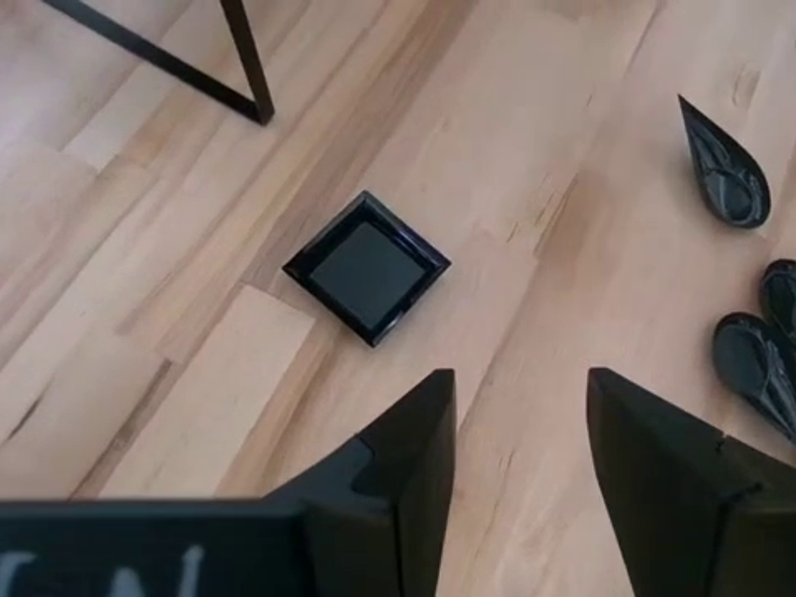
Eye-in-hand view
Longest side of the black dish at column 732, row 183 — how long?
7.7 centimeters.

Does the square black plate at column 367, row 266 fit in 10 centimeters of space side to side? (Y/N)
Y.

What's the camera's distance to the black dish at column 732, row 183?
34.5 centimeters.

